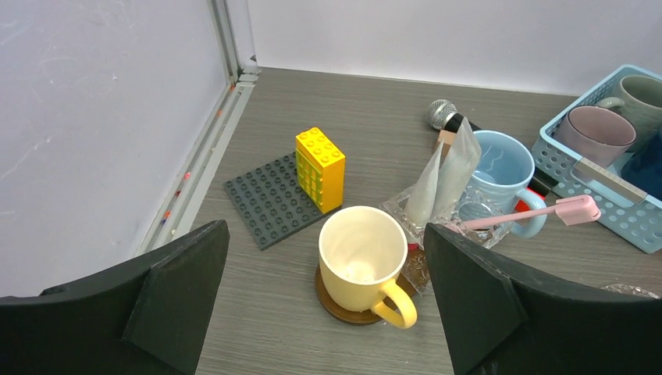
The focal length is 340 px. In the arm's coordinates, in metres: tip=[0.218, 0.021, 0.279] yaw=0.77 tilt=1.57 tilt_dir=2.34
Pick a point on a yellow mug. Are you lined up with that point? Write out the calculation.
Yellow mug: pixel (361, 236)
Where the gripper would land if lowered vertically: (324, 369)
Error right in the picture ≈ 0.039 m
Error up in the picture ≈ 0.112 m
Picture right, in the arm's axes = (cos(yaw), sin(yaw)) = (cos(0.77), sin(0.77)) = (0.718, 0.696)
Picture up, in the arm's axes = (-sin(yaw), cos(yaw)) = (-0.696, 0.718)
Move = error right · picture right + error up · picture up = 0.039 · (0.718, 0.696) + 0.112 · (-0.696, 0.718) = (-0.050, 0.108) m
Target = tip + move = (0.218, 0.021) + (-0.050, 0.108) = (0.168, 0.129) m
Length of the move = √((-0.050)² + 0.108²) = 0.119 m
Lined up (within 0.02 m)? 0.119 ≥ 0.02, so no
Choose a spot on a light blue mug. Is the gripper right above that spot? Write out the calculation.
Light blue mug: pixel (502, 176)
Where the gripper would land if lowered vertically: (324, 369)
Error right in the picture ≈ 0.236 m
Error up in the picture ≈ 0.217 m
Picture right, in the arm's axes = (cos(yaw), sin(yaw)) = (cos(0.77), sin(0.77)) = (0.718, 0.696)
Picture up, in the arm's axes = (-sin(yaw), cos(yaw)) = (-0.696, 0.718)
Move = error right · picture right + error up · picture up = 0.236 · (0.718, 0.696) + 0.217 · (-0.696, 0.718) = (0.018, 0.320) m
Target = tip + move = (0.218, 0.021) + (0.018, 0.320) = (0.236, 0.341) m
Length of the move = √(0.018² + 0.320²) = 0.321 m
Lined up (within 0.02 m)? 0.321 ≥ 0.02, so no
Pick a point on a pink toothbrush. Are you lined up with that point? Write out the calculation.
Pink toothbrush: pixel (575, 208)
Where the gripper would land if lowered vertically: (324, 369)
Error right in the picture ≈ 0.209 m
Error up in the picture ≈ 0.084 m
Picture right, in the arm's axes = (cos(yaw), sin(yaw)) = (cos(0.77), sin(0.77)) = (0.718, 0.696)
Picture up, in the arm's axes = (-sin(yaw), cos(yaw)) = (-0.696, 0.718)
Move = error right · picture right + error up · picture up = 0.209 · (0.718, 0.696) + 0.084 · (-0.696, 0.718) = (0.092, 0.206) m
Target = tip + move = (0.218, 0.021) + (0.092, 0.206) = (0.310, 0.227) m
Length of the move = √(0.092² + 0.206²) = 0.226 m
Lined up (within 0.02 m)? 0.226 ≥ 0.02, so no
